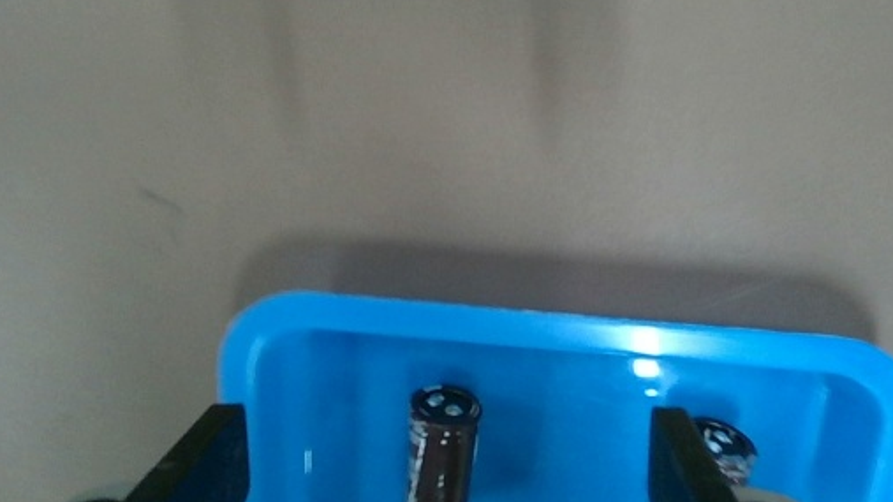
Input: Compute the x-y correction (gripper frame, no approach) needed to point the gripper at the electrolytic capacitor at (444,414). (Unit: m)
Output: Left 0.008 m, down 0.035 m.
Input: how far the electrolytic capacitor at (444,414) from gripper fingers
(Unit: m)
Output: About 0.103 m.
